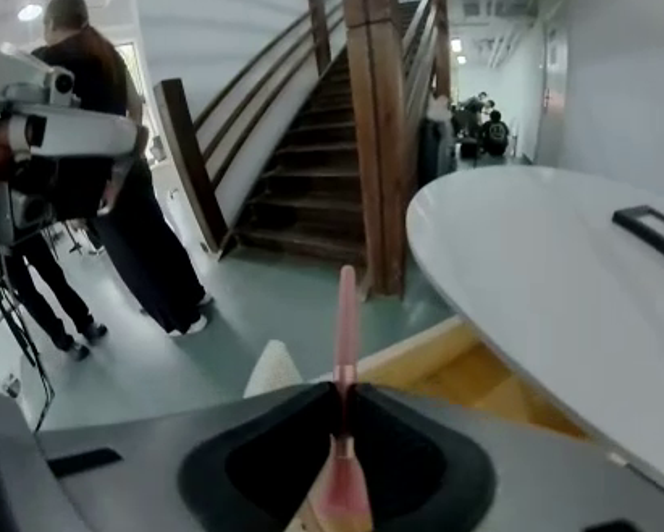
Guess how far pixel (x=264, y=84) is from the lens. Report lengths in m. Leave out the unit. 1.84
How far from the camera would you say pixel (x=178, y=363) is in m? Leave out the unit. 1.11
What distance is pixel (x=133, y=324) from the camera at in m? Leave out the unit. 1.37
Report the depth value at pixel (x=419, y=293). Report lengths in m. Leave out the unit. 1.27
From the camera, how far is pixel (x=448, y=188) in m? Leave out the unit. 0.31
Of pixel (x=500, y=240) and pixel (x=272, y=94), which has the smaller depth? pixel (x=500, y=240)
